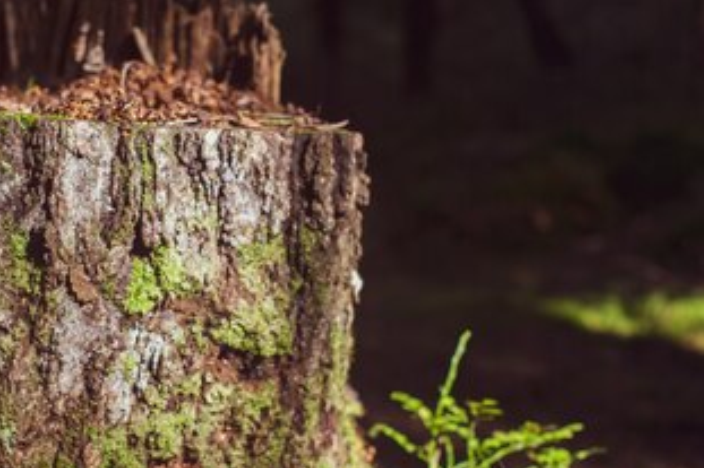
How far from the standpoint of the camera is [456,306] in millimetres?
9817

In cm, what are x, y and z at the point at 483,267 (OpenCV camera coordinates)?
(119, 32, 1161)

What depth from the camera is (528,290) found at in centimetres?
1047

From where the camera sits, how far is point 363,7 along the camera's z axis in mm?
34499

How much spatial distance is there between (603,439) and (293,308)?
4.35 m

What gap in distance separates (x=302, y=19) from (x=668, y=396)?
28.3 m

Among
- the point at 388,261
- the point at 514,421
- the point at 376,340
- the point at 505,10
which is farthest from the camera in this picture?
the point at 505,10

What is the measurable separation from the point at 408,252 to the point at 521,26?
70.1ft

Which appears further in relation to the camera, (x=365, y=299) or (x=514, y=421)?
(x=365, y=299)

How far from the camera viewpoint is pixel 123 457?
2748 mm

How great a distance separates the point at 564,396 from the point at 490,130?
29.8ft

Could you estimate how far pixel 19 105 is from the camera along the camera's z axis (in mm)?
3085

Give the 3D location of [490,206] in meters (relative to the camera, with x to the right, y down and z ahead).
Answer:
(1.36, -0.26, 12.60)

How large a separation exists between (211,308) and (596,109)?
14957 millimetres

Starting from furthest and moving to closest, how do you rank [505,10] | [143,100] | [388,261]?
[505,10], [388,261], [143,100]

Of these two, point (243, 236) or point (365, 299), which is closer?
point (243, 236)

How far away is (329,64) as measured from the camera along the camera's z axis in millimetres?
17085

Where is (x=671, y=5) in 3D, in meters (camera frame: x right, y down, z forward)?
(7.43, -5.33, 30.64)

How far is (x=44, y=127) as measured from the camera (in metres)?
2.64

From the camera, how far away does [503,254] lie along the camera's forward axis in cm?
1206

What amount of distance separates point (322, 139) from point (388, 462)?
3.21 metres

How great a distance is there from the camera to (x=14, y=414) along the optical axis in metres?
2.64

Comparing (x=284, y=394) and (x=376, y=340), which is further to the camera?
(x=376, y=340)
